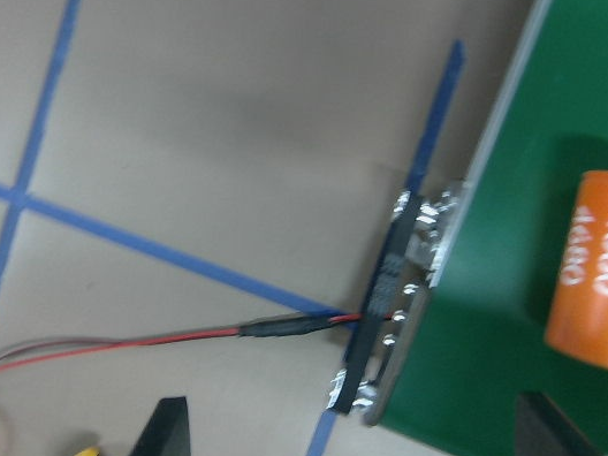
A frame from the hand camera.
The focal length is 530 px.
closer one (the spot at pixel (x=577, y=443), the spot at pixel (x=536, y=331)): spot at pixel (x=577, y=443)
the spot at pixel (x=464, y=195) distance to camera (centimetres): 26
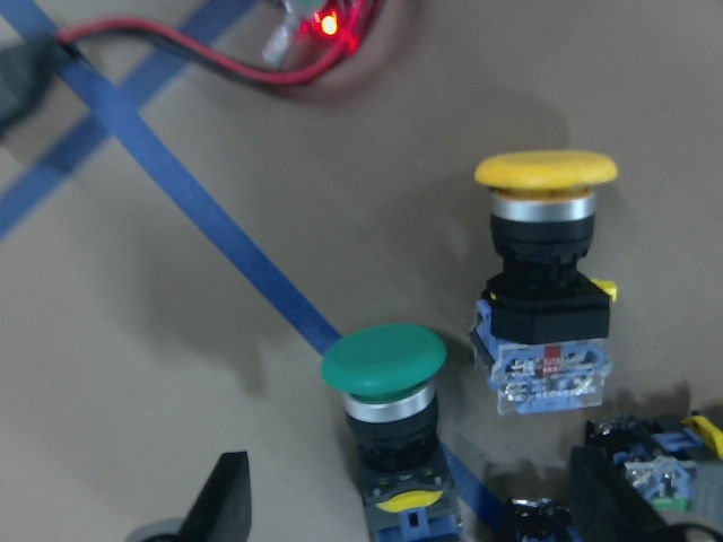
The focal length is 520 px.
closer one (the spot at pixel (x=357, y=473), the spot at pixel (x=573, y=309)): spot at pixel (x=573, y=309)
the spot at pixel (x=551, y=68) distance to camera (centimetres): 16
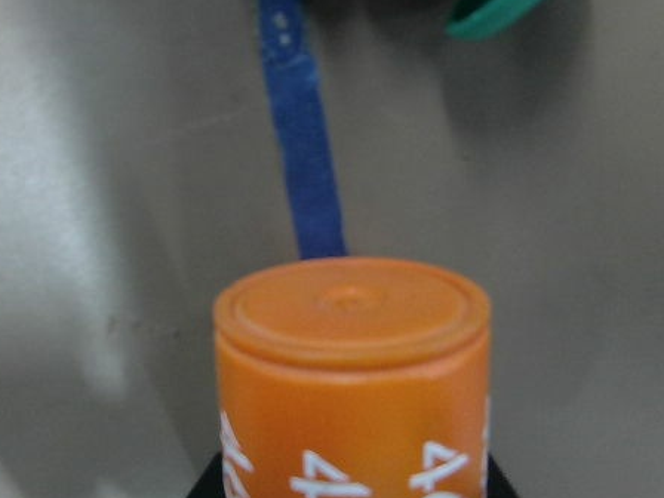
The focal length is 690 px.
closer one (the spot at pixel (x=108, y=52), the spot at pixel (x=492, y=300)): spot at pixel (x=108, y=52)
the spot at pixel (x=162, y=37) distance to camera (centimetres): 12
